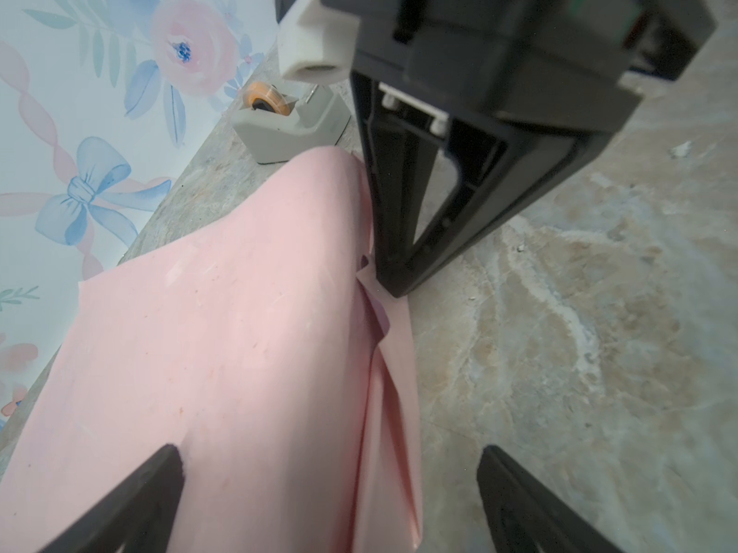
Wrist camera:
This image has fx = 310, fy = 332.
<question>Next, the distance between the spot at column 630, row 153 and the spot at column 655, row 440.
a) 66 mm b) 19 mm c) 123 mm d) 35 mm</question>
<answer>c)</answer>
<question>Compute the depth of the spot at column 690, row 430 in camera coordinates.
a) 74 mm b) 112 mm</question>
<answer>b)</answer>
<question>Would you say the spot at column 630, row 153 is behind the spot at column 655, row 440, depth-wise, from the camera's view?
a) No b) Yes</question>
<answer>b)</answer>
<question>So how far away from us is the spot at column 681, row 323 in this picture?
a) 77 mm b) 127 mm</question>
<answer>b)</answer>
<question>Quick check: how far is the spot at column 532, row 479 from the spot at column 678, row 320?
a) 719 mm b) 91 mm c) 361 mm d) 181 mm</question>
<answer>b)</answer>
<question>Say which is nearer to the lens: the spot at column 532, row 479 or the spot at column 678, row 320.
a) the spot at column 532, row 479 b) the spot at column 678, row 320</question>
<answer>a)</answer>
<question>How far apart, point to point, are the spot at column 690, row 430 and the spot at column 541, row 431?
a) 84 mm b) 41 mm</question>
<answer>b)</answer>
